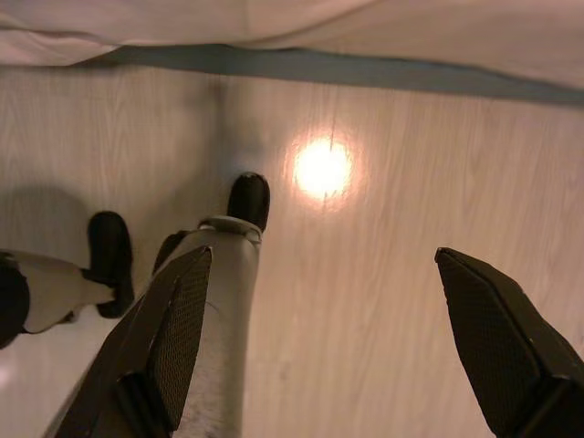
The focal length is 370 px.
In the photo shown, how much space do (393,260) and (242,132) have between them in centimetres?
35.4

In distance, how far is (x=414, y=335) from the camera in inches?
27.81

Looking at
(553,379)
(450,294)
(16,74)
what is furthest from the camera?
(16,74)

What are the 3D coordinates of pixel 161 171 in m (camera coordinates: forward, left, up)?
(0.625, 0.222, 0.074)

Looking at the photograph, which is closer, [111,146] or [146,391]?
[146,391]

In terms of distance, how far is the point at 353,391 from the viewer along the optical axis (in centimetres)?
73.2

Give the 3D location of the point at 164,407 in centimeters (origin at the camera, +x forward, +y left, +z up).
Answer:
(7.1, 2.5, -3.7)

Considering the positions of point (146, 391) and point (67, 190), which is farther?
point (67, 190)

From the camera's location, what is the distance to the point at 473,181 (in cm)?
65.3

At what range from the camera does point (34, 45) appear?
385 millimetres

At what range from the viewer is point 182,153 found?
0.622 m

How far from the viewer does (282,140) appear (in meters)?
0.626

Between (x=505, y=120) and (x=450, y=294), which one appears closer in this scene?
(x=450, y=294)

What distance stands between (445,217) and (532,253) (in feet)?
0.602

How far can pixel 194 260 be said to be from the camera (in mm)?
101

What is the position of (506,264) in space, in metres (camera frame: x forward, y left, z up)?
(0.680, -0.400, -0.092)

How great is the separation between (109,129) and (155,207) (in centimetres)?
14.9

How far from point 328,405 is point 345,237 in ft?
1.177

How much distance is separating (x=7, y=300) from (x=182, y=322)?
36.3 centimetres

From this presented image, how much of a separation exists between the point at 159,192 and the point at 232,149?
147 mm

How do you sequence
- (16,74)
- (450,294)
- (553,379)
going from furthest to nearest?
1. (16,74)
2. (450,294)
3. (553,379)

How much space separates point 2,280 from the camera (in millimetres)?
346

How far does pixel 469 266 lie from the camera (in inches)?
3.59
